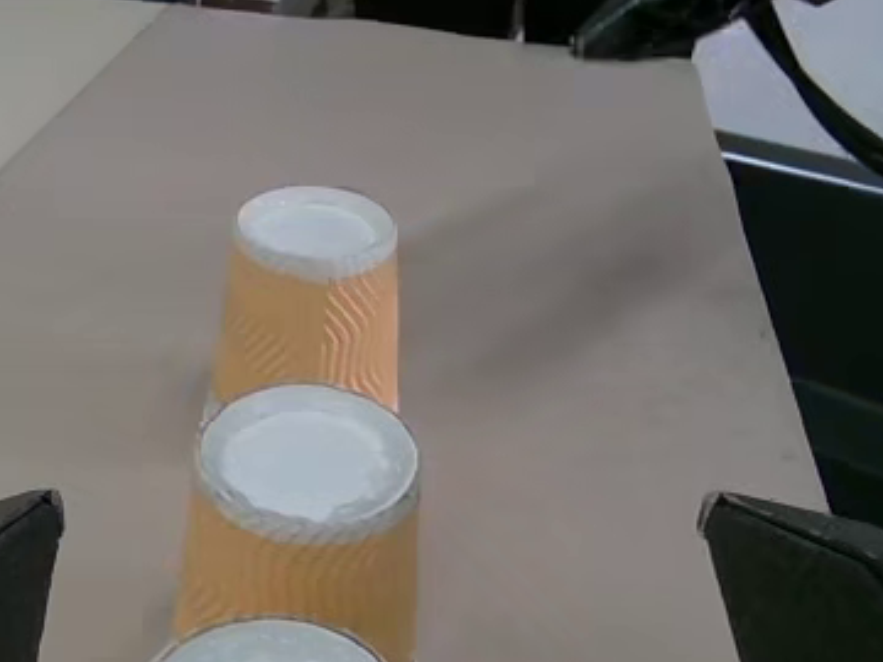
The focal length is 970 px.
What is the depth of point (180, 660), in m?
0.17
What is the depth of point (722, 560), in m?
0.10
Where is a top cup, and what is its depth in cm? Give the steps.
Location: (312, 270)
Opposite edges: (226, 299), (398, 299)
Size in the image = 398 - 226 = 172 px
Actual size ~ 5.6 cm
Distance = focal length * actual size / size in the image = 970 * 5.6 / 172 = 31.6 cm
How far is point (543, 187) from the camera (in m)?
0.53
